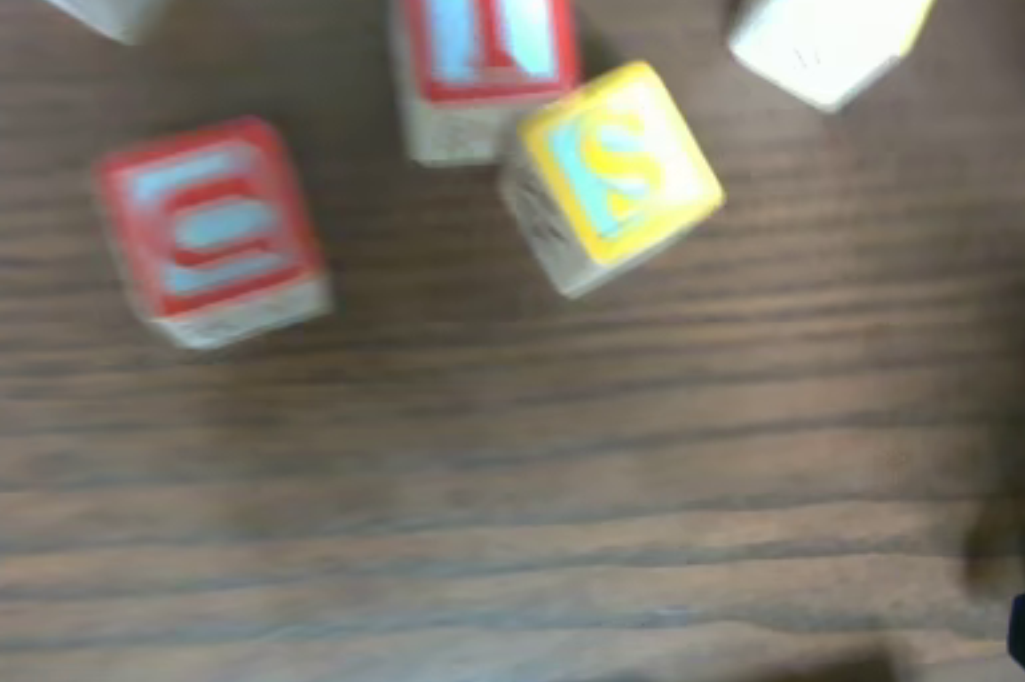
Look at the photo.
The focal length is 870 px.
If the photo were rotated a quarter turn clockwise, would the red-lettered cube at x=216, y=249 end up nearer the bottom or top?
Top.

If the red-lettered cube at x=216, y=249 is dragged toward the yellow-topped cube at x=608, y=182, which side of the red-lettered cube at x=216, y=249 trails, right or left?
Left.

